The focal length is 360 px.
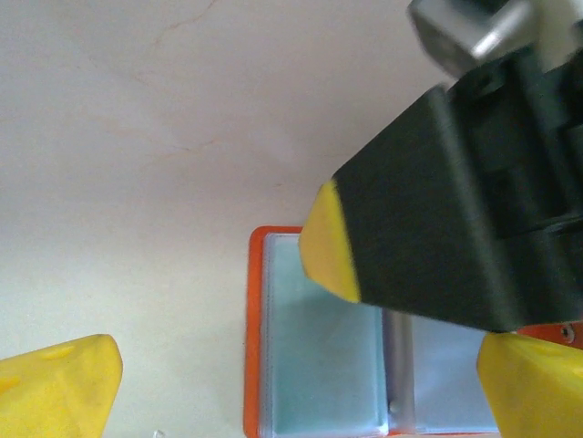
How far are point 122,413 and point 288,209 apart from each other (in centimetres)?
12.1

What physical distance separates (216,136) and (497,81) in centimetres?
14.0

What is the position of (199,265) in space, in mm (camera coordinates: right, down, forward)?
(-46, 23, 175)

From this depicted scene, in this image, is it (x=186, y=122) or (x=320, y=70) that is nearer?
(x=186, y=122)

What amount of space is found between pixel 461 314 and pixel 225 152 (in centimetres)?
14.5

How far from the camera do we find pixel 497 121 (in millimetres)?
83

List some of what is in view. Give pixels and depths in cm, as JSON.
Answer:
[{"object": "wallet", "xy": [319, 365], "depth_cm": 17.3}]

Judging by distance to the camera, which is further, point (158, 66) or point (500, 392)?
point (158, 66)

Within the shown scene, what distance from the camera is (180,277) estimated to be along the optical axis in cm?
17.2

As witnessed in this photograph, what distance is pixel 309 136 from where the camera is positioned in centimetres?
20.2

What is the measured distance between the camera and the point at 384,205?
0.297 ft

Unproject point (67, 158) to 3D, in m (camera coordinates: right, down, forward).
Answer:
(-0.109, -0.029, 0.173)

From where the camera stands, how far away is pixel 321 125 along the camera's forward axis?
0.672ft

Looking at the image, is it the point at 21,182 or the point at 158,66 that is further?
the point at 158,66

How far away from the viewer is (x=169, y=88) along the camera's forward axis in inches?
7.52

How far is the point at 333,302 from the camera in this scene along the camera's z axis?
0.18m

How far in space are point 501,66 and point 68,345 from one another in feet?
0.40

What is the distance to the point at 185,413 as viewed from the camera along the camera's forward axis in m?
0.16
